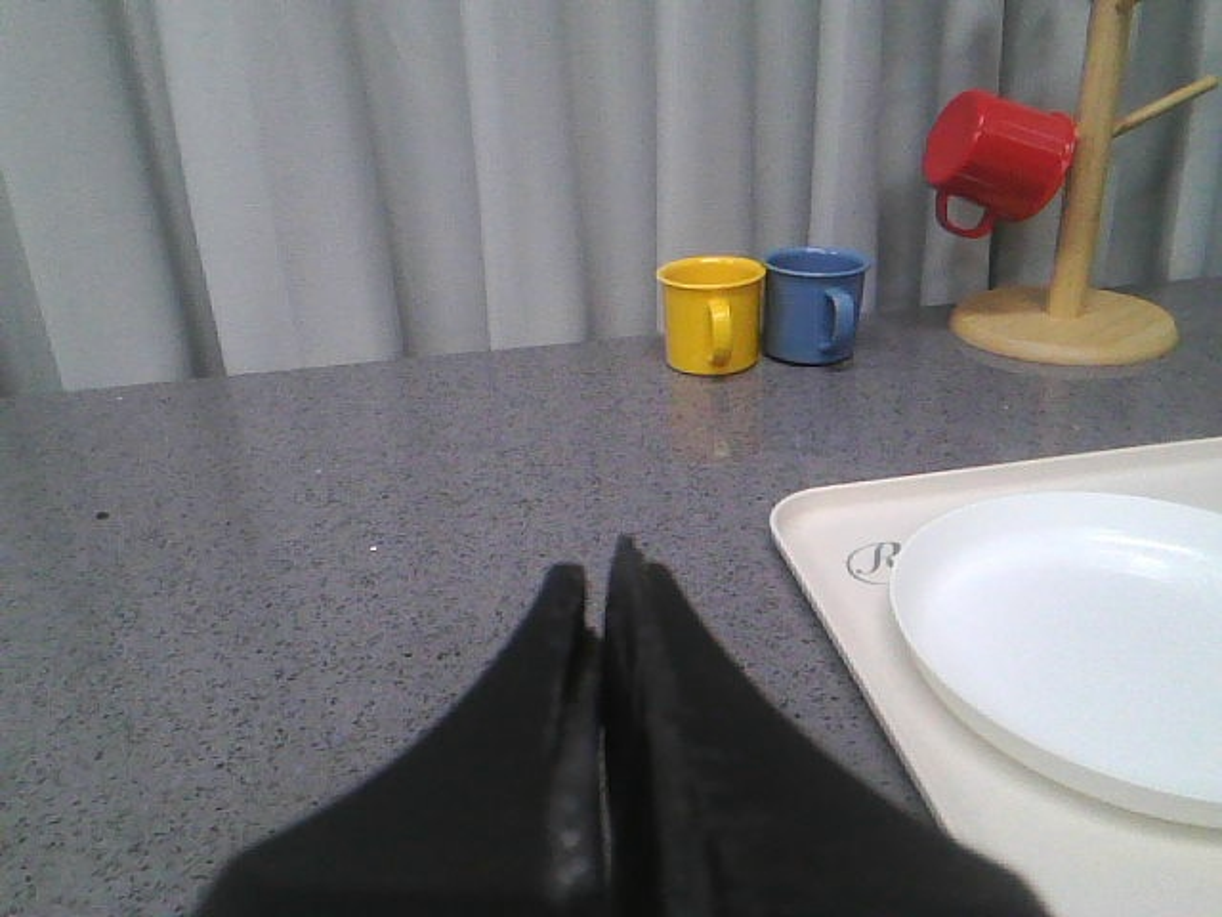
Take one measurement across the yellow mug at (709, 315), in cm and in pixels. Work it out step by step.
True size ≈ 6.6 cm
Edge pixels: (665, 315), (760, 315)
Size in pixels = 760 - 665 = 95 px
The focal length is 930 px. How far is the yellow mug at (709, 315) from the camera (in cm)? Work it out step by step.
Distance from the camera = focal length × true size / size in pixels = 930 × 6.6 / 95 = 64.6 cm
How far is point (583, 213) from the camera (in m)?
0.719
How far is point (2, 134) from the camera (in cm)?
61.9
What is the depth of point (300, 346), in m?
0.708
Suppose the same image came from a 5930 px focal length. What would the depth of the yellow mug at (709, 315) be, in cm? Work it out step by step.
Distance from the camera = focal length × true size / size in pixels = 5930 × 6.6 / 95 = 412.0 cm
